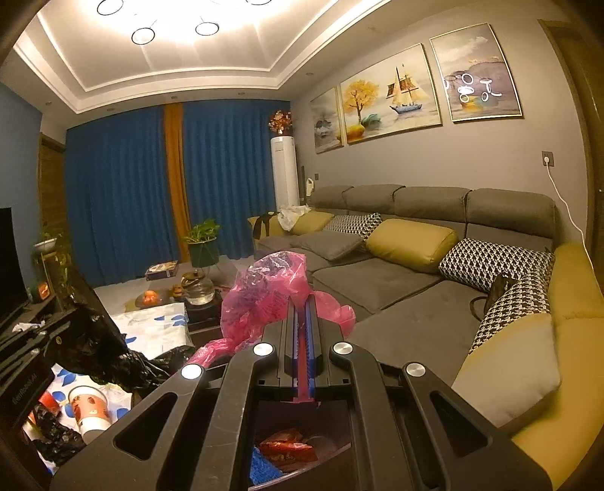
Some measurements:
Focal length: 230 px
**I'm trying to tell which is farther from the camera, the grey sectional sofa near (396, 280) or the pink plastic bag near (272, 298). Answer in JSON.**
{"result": "grey sectional sofa"}

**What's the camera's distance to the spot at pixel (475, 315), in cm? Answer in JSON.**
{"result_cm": 73.3}

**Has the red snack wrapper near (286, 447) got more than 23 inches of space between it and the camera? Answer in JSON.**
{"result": false}

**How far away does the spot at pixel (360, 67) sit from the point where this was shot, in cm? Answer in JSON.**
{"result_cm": 188.7}

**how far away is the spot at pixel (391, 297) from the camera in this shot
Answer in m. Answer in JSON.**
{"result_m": 1.084}

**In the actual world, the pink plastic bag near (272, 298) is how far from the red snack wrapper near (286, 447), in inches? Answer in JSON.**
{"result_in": 14.4}

